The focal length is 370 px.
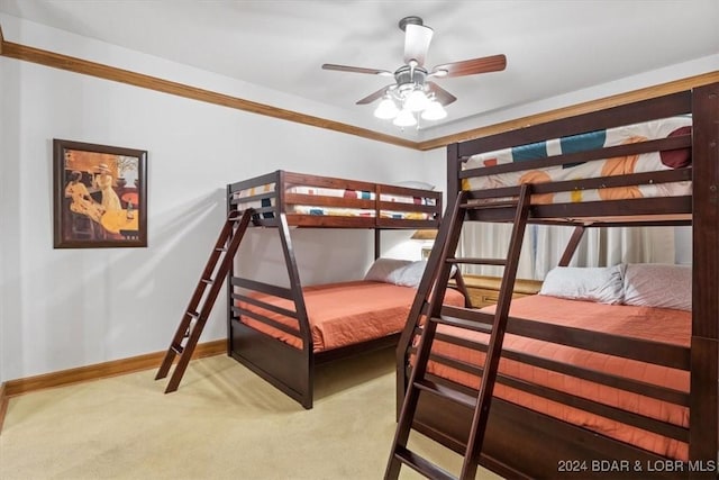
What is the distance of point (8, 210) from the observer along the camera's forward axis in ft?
8.52

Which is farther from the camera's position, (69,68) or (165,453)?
(69,68)

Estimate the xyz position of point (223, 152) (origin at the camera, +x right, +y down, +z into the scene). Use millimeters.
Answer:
(-1354, -869, 3625)

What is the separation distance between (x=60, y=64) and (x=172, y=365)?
8.43 ft

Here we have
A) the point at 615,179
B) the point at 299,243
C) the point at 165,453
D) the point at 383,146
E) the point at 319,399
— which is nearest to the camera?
the point at 615,179

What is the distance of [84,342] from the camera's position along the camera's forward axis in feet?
9.56

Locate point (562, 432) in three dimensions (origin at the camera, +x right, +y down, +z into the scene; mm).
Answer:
(865, 820, 1559)

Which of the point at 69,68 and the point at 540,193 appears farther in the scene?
the point at 69,68

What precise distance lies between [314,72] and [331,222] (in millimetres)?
1526

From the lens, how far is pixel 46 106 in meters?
2.74

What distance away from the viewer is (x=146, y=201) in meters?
3.20

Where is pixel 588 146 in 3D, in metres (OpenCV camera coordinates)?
(0.98, -0.40, 1.56)

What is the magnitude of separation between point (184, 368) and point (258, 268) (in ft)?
4.25

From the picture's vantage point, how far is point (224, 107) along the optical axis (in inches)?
142

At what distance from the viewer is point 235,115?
12.1 feet

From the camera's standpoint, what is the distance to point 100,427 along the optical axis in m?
2.25

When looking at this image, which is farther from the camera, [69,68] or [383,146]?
[383,146]

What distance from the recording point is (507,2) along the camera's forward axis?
8.05 feet

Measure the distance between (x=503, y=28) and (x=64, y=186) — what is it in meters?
3.56

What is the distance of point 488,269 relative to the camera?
470 centimetres

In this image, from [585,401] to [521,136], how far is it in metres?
1.21

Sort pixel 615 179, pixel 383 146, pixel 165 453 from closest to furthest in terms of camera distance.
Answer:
pixel 615 179
pixel 165 453
pixel 383 146

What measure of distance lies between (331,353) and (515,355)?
1.37 meters
